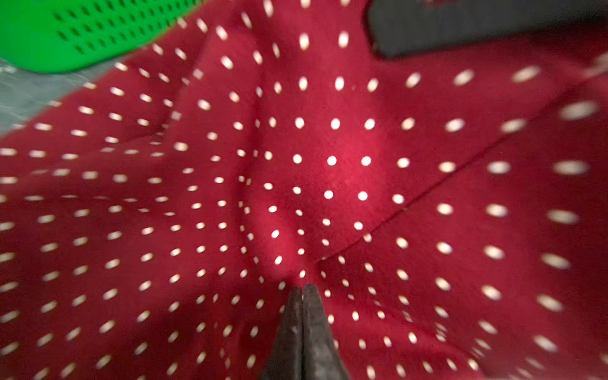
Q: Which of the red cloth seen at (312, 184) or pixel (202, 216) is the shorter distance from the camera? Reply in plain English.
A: The red cloth seen at (312, 184).
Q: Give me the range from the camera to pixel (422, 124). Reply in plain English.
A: Its depth is about 72 mm.
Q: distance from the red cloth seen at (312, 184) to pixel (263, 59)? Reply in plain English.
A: Estimated: 55 mm.
